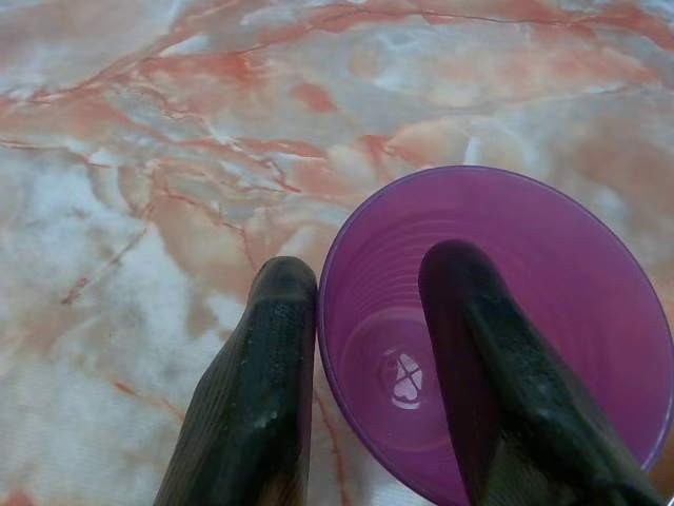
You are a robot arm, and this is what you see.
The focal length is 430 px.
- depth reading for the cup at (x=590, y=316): 0.112 m
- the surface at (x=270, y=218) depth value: 0.199 m
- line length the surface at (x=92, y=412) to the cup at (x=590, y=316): 0.163 m
